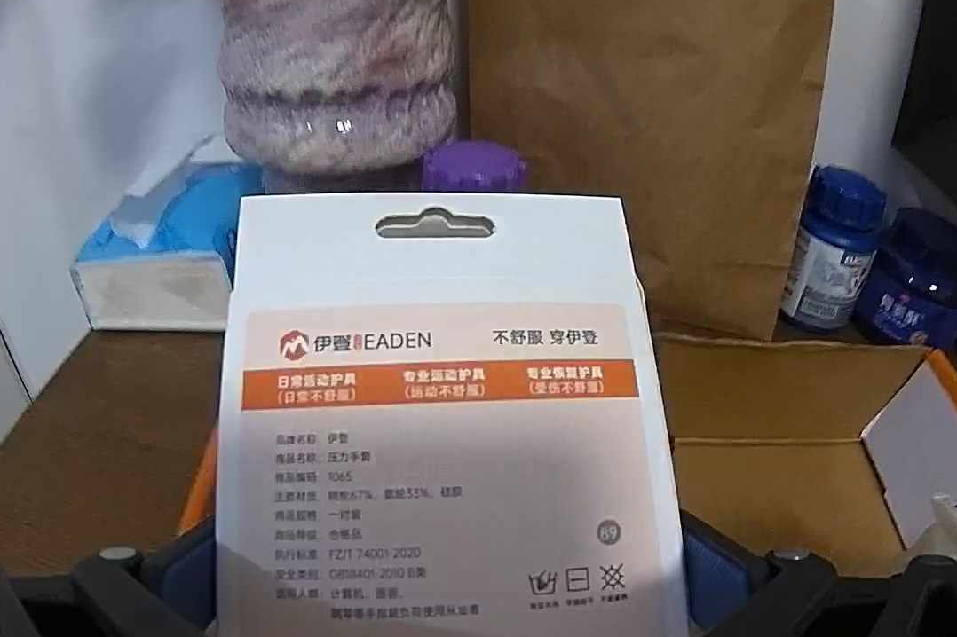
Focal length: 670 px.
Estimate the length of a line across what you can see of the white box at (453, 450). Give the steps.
Physical size ~ 8.9 cm
Edges: (220, 449), (668, 452)
Apparent size = sqrt((668 - 220)**2 + (452 - 449)**2) = 448 px
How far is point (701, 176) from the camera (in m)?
0.336
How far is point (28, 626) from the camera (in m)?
0.065
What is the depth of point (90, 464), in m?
0.297
